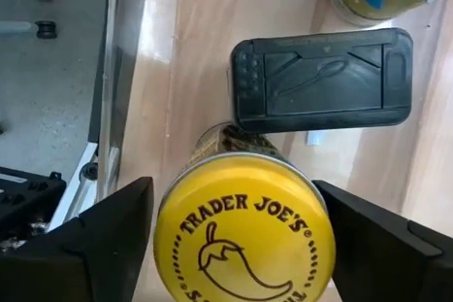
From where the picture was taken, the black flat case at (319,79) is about 10.0 centimetres away.
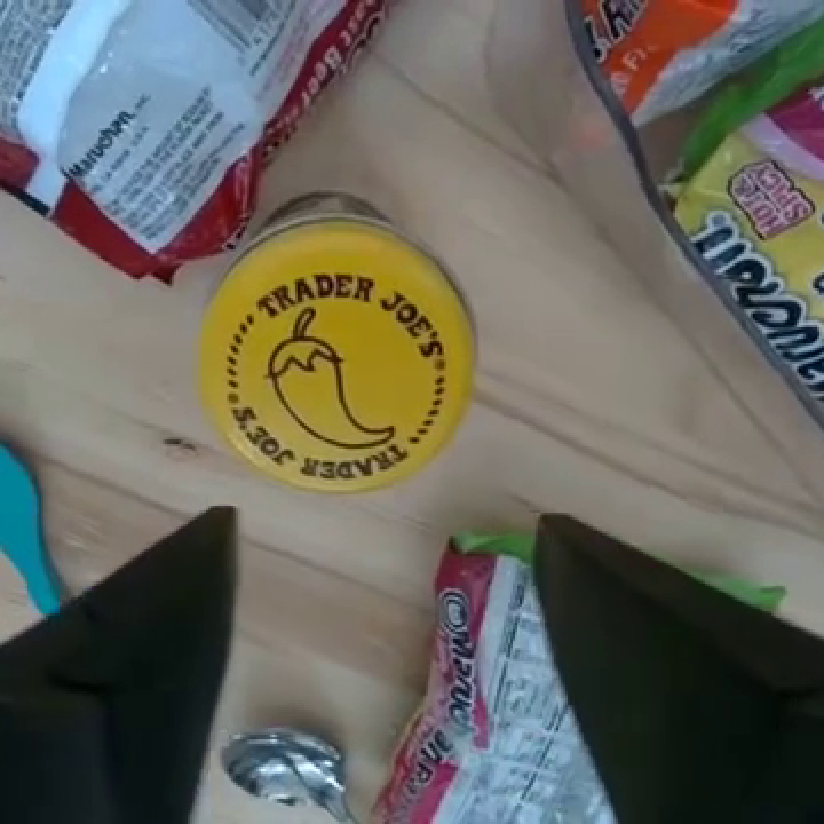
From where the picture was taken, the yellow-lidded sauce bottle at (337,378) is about 12.6 centimetres away.
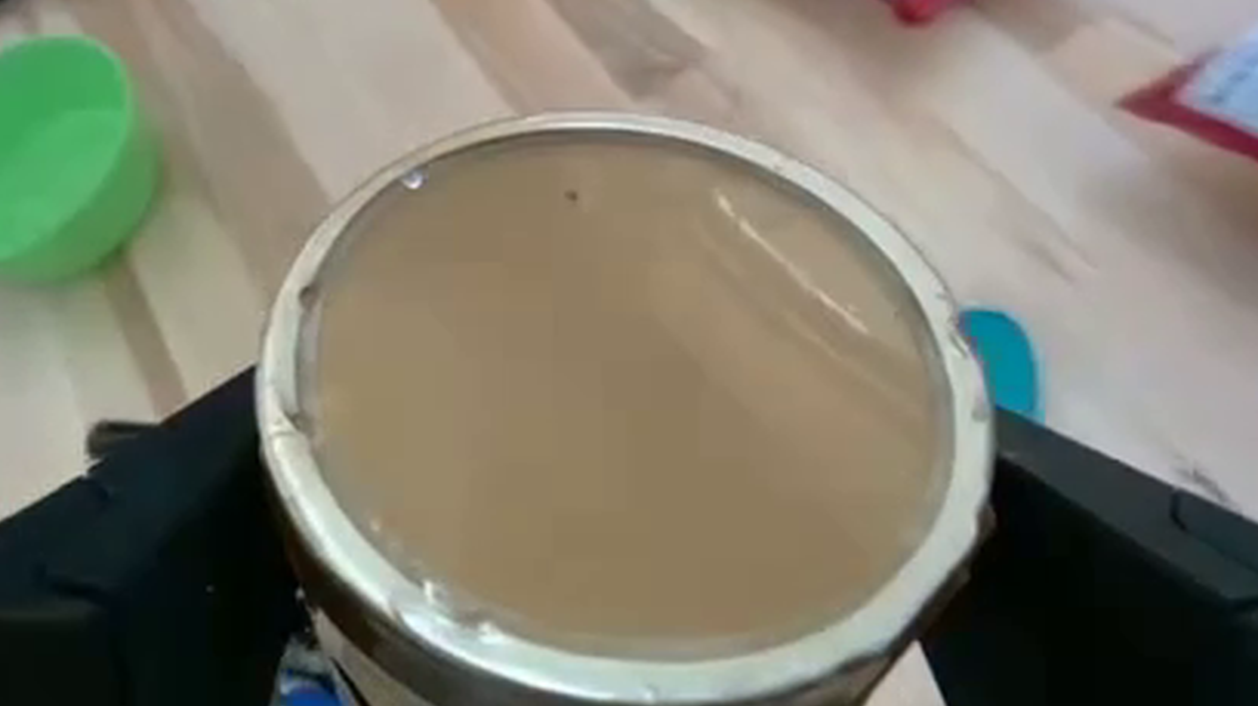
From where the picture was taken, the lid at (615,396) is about 8.1 centimetres away.
